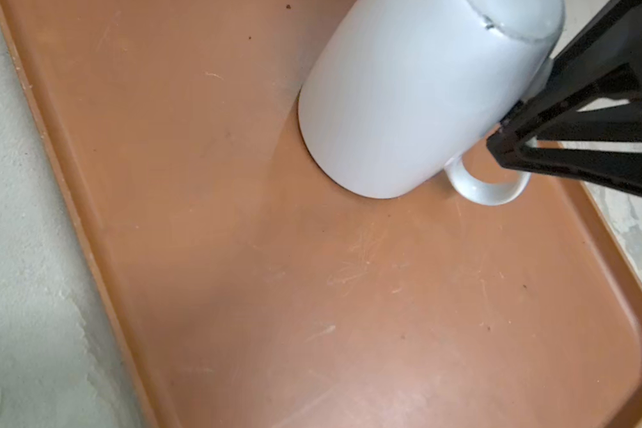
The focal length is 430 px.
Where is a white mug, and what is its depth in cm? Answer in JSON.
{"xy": [445, 37], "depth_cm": 14.6}
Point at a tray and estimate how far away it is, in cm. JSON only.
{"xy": [347, 338], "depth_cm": 19.8}
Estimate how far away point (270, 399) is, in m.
0.180
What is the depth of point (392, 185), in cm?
20.9
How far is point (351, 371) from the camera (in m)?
0.194
